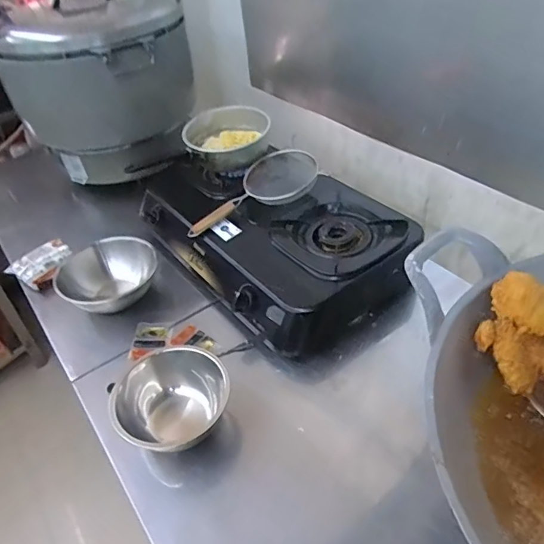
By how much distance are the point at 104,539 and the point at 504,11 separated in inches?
72.03

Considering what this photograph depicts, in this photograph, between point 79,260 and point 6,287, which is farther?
point 6,287

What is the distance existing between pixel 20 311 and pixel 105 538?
96.1 centimetres

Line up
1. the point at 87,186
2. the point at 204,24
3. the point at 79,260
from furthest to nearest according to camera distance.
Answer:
the point at 204,24 > the point at 87,186 > the point at 79,260

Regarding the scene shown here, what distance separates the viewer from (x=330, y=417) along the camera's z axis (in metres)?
0.747

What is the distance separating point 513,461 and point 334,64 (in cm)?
113.9

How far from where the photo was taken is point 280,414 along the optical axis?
0.767 meters

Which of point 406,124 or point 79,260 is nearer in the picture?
point 79,260

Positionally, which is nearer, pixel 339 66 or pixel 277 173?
pixel 277 173

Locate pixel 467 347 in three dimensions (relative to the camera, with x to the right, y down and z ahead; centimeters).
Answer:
(21.5, 8.3, 52.5)

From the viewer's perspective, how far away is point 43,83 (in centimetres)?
102.0

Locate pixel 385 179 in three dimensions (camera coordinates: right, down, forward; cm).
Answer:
(31.7, -25.8, 133.9)

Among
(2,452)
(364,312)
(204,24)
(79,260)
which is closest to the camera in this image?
(364,312)

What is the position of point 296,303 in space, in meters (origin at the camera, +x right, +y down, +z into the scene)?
(0.041, 0.053, 0.806)

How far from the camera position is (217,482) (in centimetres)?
72.1

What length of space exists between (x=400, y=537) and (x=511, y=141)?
82.6 centimetres

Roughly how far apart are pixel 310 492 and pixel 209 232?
0.517m

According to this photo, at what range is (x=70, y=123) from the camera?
3.640ft

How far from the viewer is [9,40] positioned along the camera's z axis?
1133 millimetres

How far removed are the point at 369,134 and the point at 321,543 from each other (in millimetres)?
1022

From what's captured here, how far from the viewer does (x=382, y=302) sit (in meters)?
0.844

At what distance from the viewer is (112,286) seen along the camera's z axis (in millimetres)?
1036

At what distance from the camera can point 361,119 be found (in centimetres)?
130.9
